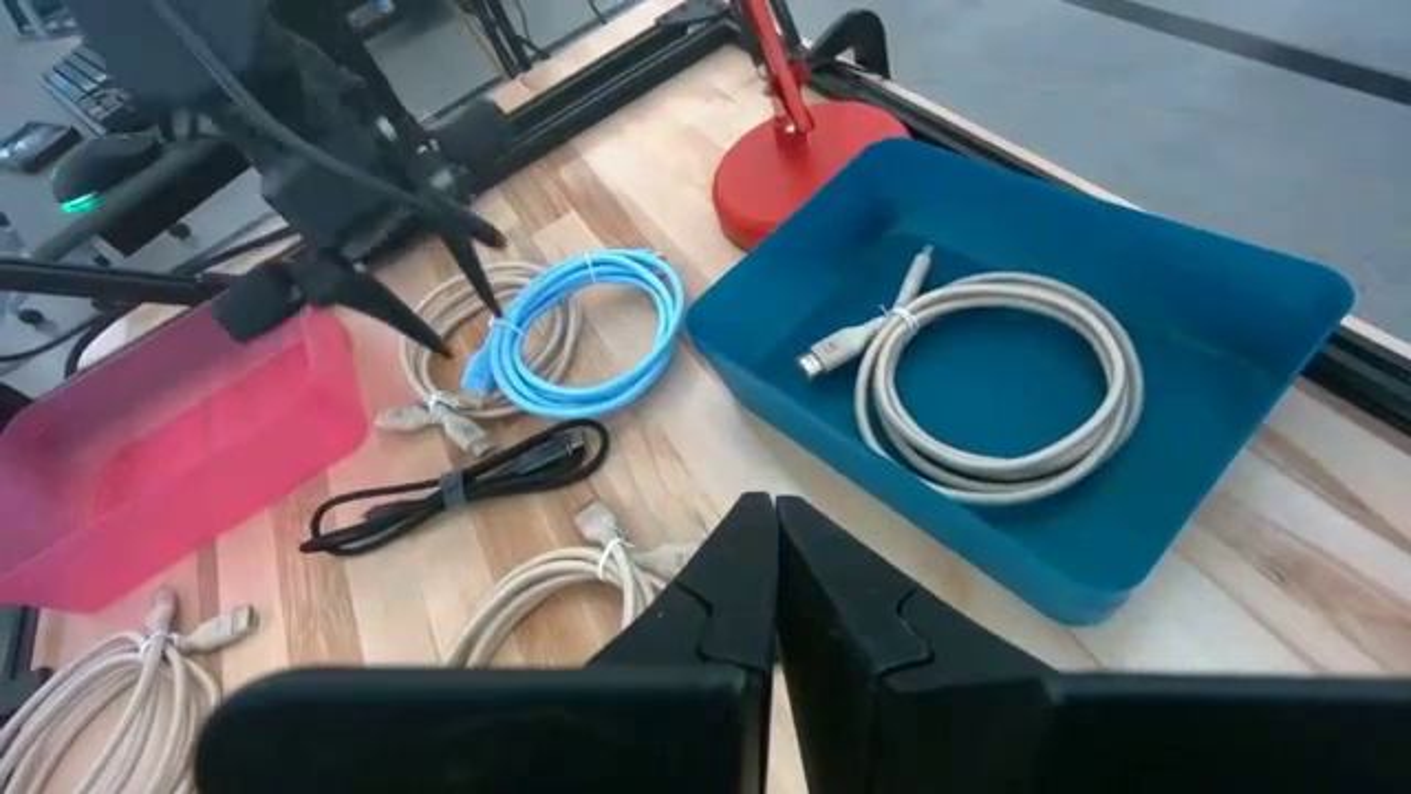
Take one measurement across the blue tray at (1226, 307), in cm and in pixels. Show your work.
Physical size ≈ 25.8 cm
Edge pixels: (822, 189), (1225, 467)
Size in pixels = sqrt((1225 - 822)^2 + (467 - 189)^2) = 490 px
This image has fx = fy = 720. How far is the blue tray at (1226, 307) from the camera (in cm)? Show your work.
Depth = focal length * physical size / size in pixels = 720 * 25.8 / 490 = 37.9 cm
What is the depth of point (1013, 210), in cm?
41.4
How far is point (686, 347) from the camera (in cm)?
48.2
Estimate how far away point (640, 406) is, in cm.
46.4
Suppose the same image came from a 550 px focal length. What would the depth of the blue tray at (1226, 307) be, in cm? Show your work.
Depth = focal length * physical size / size in pixels = 550 * 25.8 / 490 = 29.0 cm
